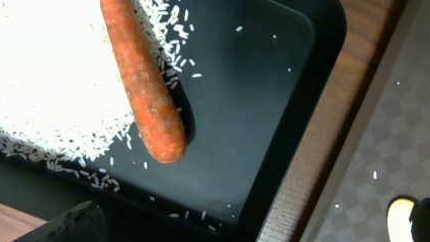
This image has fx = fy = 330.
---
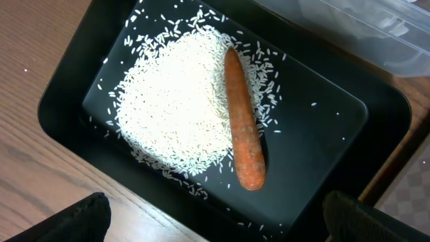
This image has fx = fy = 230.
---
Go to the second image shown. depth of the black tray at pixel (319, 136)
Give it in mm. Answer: Estimated at 220 mm.
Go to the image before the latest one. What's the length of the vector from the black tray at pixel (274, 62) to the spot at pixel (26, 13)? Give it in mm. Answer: I'd say 169 mm.
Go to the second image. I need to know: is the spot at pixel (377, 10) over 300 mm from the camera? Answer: no
